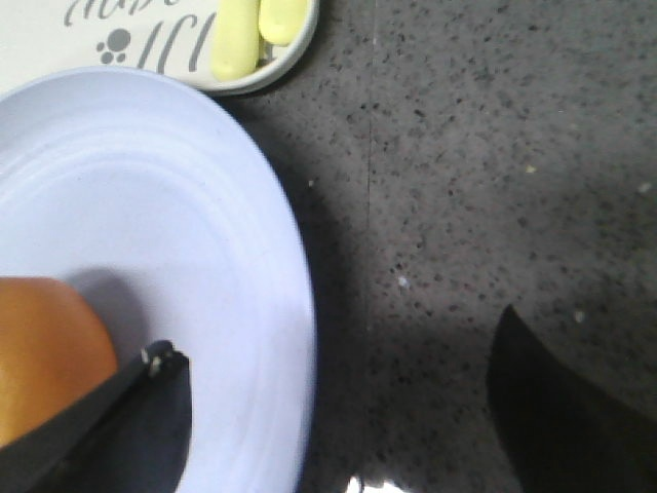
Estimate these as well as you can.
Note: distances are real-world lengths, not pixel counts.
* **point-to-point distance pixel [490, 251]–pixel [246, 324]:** 3.5 inches
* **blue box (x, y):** Not in view
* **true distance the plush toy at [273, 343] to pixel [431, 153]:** No plush toy visible
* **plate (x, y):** [206, 256]
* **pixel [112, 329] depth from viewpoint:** 8.2 inches
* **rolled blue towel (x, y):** No rolled blue towel in this image
